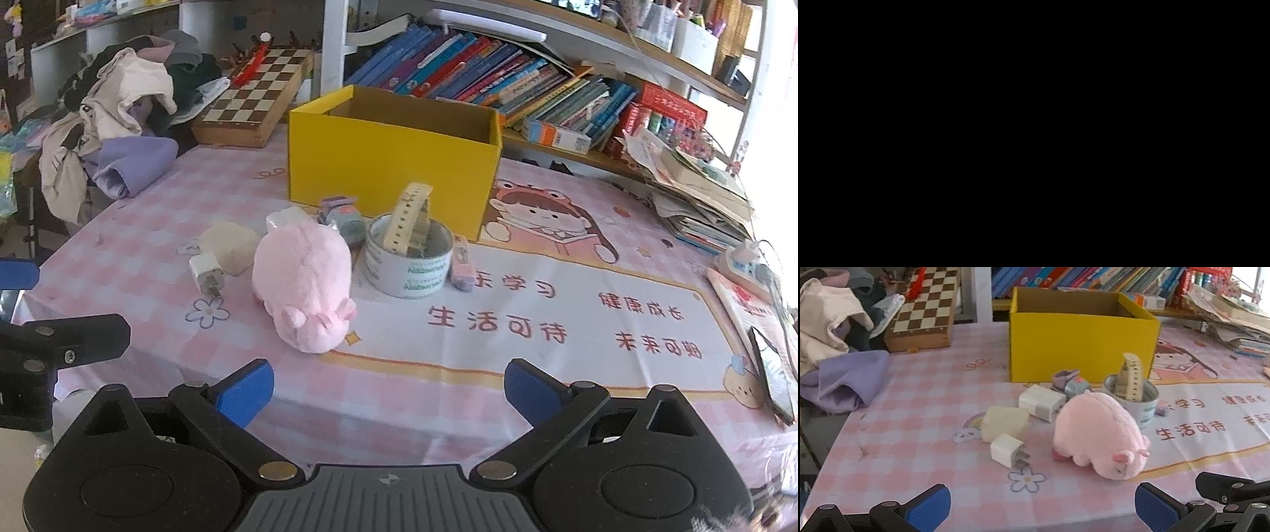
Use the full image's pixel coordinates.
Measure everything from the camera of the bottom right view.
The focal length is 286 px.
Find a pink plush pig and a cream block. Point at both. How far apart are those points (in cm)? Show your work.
Pink plush pig: at (1100, 433), depth ≈ 28.4 cm
Cream block: at (1004, 423), depth ≈ 33.4 cm
Difference in the image plane ≈ 10.3 cm
Depth difference = 33.4 − 28.4 = 5.0 cm
Total distance = √(difference in the image plane² + depth difference²) = √(10.3² + 5.0²) = 11.4 cm
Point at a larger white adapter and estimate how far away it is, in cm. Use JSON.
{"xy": [1041, 402], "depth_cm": 37.8}
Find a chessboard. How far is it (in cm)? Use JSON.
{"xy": [928, 305], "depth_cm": 57.7}
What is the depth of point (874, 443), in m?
0.33
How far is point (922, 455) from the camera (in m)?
0.32
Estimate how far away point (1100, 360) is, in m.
0.45
